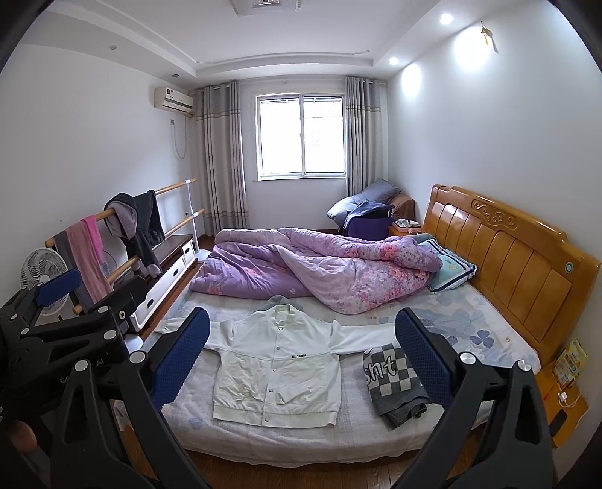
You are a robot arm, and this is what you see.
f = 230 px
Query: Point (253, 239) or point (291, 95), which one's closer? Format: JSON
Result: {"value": "point (253, 239)"}
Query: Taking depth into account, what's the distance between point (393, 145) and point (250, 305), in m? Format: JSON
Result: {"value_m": 3.07}
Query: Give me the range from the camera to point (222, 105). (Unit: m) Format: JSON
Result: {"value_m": 2.94}
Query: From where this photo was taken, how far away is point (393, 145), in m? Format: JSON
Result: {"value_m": 3.06}
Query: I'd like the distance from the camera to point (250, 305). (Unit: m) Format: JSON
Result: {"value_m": 1.27}
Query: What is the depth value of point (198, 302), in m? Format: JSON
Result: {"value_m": 1.27}
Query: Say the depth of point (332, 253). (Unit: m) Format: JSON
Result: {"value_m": 1.64}
